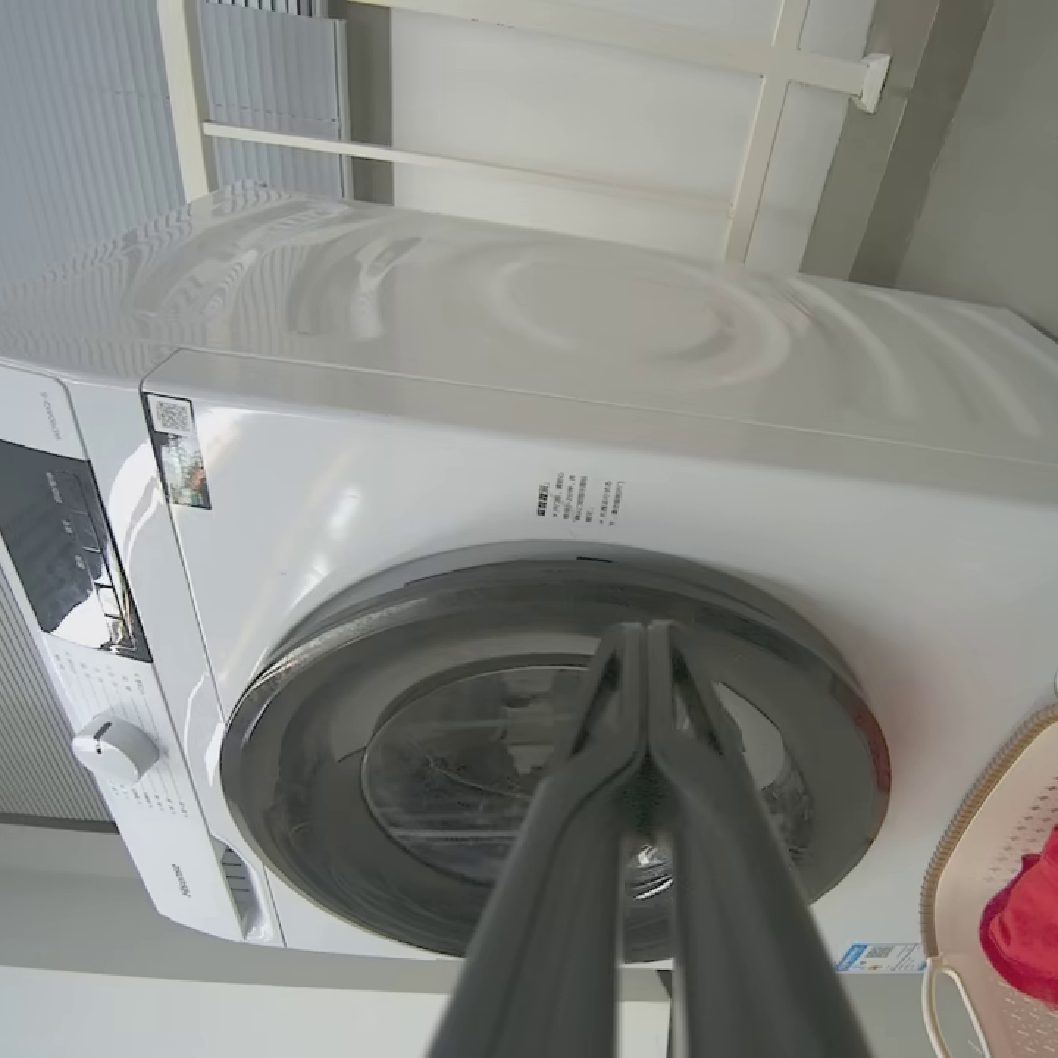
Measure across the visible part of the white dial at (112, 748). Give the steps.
Physical size: about 5.3 cm
Edges: (84, 727), (144, 772)
Size in the image = sqrt((144 - 84)^2 + (772 - 727)^2) = 75 px
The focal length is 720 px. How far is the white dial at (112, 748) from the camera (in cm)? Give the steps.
Distance = focal length * physical size / size in the image = 720 * 5.3 / 75 = 50.9 cm
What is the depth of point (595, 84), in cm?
107.0
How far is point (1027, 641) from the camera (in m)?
0.465
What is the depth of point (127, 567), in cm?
44.1
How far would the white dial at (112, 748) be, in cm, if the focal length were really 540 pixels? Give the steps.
Distance = focal length * physical size / size in the image = 540 * 5.3 / 75 = 38.2 cm
